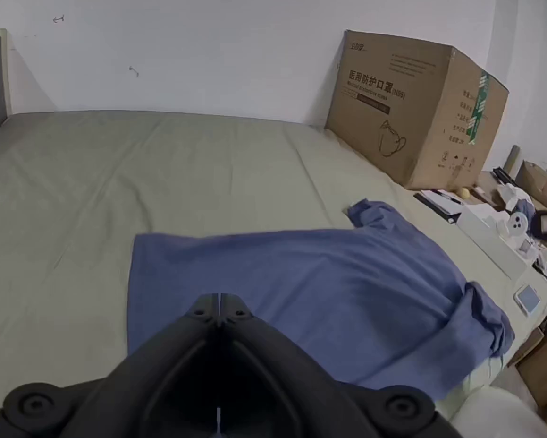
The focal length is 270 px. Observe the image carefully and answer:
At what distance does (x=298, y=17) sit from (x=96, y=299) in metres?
1.22

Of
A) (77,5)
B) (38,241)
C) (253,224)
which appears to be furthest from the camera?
(77,5)

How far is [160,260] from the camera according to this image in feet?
1.24

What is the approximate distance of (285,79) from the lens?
1.10 m

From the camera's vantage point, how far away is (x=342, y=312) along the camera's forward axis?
0.39 meters

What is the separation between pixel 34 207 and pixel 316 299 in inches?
20.99

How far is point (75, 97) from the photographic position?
80.3 centimetres

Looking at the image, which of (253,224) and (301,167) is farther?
(301,167)

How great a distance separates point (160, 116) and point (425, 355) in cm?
106.0

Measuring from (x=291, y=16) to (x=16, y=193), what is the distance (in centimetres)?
117.2

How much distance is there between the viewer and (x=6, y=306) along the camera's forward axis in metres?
0.22

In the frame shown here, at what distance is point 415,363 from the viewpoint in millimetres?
334

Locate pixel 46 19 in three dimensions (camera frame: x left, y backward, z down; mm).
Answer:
(842, -558, -755)

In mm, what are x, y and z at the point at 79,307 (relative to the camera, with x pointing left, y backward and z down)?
(240, -273, 125)

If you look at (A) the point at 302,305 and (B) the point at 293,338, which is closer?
(B) the point at 293,338

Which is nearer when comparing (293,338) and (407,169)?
(293,338)

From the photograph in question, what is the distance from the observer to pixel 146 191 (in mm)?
509

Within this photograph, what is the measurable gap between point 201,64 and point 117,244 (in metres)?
0.87

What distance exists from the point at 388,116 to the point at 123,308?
1009 millimetres

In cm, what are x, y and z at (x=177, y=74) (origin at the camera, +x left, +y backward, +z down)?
(37.3, -92.2, -58.2)

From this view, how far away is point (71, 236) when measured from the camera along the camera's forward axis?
0.35 meters

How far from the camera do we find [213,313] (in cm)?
9.6

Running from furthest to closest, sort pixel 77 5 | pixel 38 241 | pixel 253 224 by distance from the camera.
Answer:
pixel 77 5
pixel 253 224
pixel 38 241
